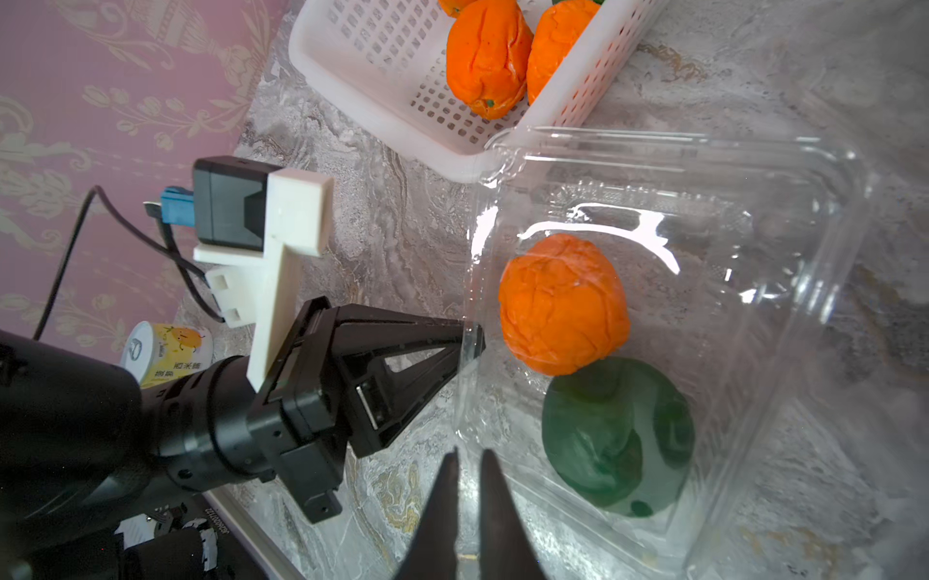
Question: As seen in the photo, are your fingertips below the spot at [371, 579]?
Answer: No.

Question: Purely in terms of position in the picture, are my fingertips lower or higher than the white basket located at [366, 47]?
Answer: Lower.

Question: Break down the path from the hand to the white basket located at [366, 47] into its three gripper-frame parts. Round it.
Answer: Left by 10 centimetres, up by 14 centimetres and forward by 31 centimetres.

